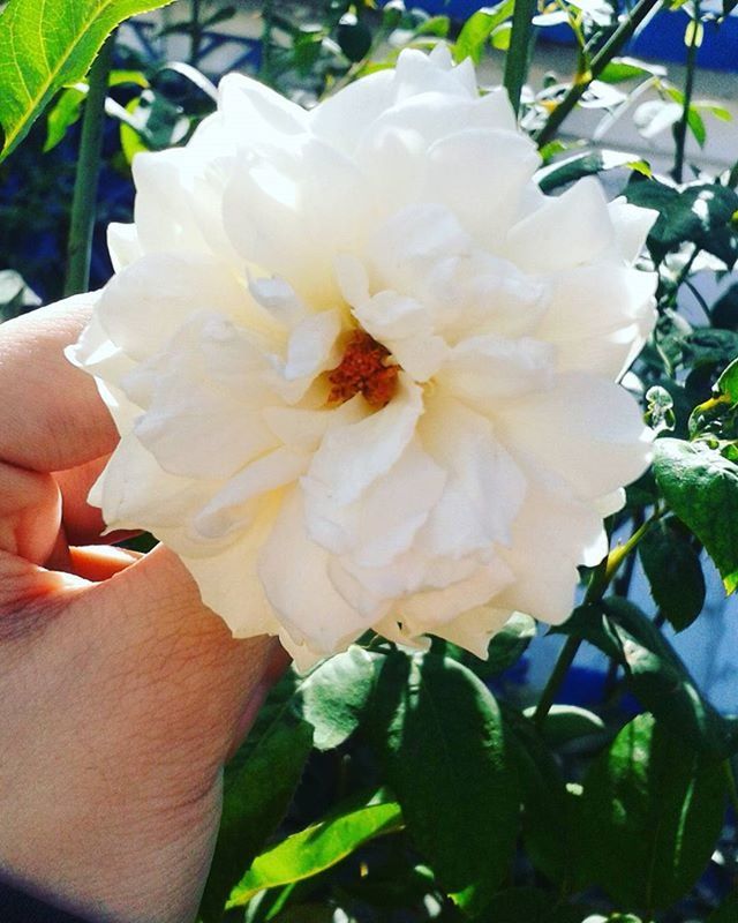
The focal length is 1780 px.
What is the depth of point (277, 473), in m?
0.225
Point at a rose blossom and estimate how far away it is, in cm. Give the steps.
Location: (369, 362)
Endpoints: (254, 81), (452, 639)
Size in the image = sqrt((452 - 254)^2 + (639 - 81)^2) = 592 px
Real size: about 7.5 cm
Distance from the camera = focal length * real size / size in the image = 1780 * 7.5 / 592 = 22.6 cm
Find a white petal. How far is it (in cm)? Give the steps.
Location: (305, 584)
Endpoints: (277, 517), (332, 652)
Size in the image = sqrt((332 - 277)^2 + (652 - 517)^2) = 146 px
Real size: about 1.9 cm
Distance from the camera = focal length * real size / size in the image = 1780 * 1.9 / 146 = 23.2 cm
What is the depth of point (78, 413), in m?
0.269
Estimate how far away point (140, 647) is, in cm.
26.1
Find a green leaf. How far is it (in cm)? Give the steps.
Location: (453, 777)
Endpoints: (428, 654), (481, 906)
Size in the image = sqrt((481 - 428)^2 + (906 - 654)^2) = 258 px
Real size: about 4.4 cm
Distance from the camera = focal length * real size / size in the image = 1780 * 4.4 / 258 = 30.4 cm
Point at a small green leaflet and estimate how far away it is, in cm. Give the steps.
Location: (316, 848)
Endpoints: (226, 906), (399, 807)
Size in the image = sqrt((399 - 226)^2 + (906 - 807)^2) = 199 px
Real size: about 3.5 cm
Distance from the camera = focal length * real size / size in the image = 1780 * 3.5 / 199 = 31.3 cm
